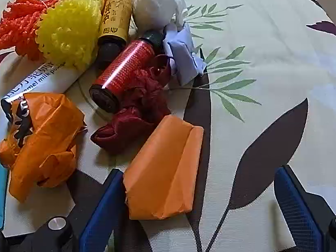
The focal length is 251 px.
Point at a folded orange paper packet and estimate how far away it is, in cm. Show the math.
Pixel: (164, 173)
Endpoints: (130, 163), (196, 174)
Apparent size = sqrt((196 - 130)**2 + (174 - 163)**2) = 67 px
Real size ~ 3.3 cm
Distance from the camera = focal length * real size / apparent size = 251 * 3.3 / 67 = 12.4 cm
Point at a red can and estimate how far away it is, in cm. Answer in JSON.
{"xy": [123, 71], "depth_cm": 15.5}
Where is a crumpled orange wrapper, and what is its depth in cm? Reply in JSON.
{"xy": [41, 141], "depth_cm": 10.8}
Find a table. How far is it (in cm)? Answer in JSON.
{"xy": [318, 120], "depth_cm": 15.8}
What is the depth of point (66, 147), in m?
0.121
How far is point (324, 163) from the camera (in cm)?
13.8
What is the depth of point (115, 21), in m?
0.177
